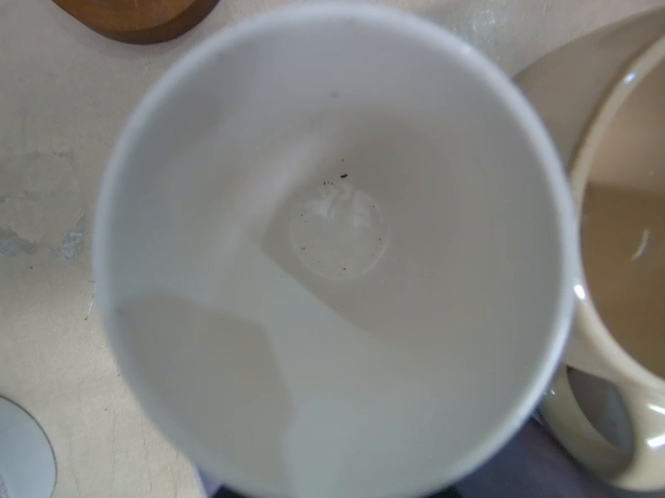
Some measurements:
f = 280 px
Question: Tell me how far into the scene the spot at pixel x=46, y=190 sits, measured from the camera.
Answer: 16.0 cm.

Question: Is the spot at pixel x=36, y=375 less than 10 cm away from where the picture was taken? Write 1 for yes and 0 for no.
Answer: 0

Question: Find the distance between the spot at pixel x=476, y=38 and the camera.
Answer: 13.4 cm.

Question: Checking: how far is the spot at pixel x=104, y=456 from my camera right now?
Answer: 18.1 cm.

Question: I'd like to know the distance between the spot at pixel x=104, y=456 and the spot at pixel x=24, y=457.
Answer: 4.0 cm.

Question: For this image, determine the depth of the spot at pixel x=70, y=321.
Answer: 17.0 cm.

